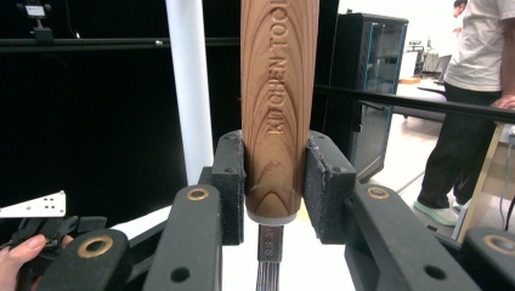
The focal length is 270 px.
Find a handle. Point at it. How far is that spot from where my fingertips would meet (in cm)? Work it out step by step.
Where the fingertips would meet: pixel (277, 160), depth: about 11.2 cm
Handle: pixel (279, 21), depth: about 7.9 cm
Forward = object depth - fingertip depth = 7.9 - 11.2 = -3.3 cm
Right of the fingertips: about -0.2 cm
Down from the fingertips: about -4.4 cm
Total distance = sqrt(forward^2 + right^2 + down^2) = sqrt((-3.3)^2 + (-0.2)^2 + (-4.4)^2) = 5.5 cm
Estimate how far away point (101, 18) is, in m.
0.971
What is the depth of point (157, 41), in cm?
105.3
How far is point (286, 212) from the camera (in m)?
0.096
